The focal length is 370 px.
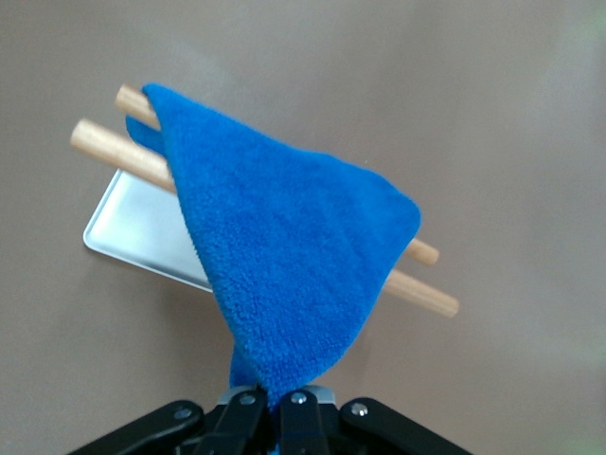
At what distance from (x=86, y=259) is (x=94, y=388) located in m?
0.09

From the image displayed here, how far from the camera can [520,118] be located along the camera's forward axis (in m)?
0.52

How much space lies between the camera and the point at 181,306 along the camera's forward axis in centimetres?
29.3

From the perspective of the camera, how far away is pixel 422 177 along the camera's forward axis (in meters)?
0.42

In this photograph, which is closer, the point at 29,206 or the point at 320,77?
the point at 29,206

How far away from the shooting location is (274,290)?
0.16 meters

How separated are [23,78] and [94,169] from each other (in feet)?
0.28

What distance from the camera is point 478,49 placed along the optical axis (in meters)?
0.51

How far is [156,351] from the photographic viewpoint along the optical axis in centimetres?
27.9

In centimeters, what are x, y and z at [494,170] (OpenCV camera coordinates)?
(24.4, -7.9, 47.1)

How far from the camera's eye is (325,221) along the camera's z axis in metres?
0.19

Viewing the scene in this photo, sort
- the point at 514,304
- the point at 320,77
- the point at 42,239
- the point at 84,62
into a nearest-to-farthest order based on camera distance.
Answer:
1. the point at 42,239
2. the point at 84,62
3. the point at 320,77
4. the point at 514,304

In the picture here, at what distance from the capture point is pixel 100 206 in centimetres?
28.3

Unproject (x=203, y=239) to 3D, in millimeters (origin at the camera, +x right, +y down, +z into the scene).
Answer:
(-45, 3, 162)

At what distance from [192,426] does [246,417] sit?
0.02 meters

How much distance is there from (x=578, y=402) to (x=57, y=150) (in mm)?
614

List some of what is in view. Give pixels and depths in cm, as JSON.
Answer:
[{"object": "towel", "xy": [284, 255], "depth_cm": 17.0}]

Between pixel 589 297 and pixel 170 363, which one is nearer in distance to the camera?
pixel 170 363
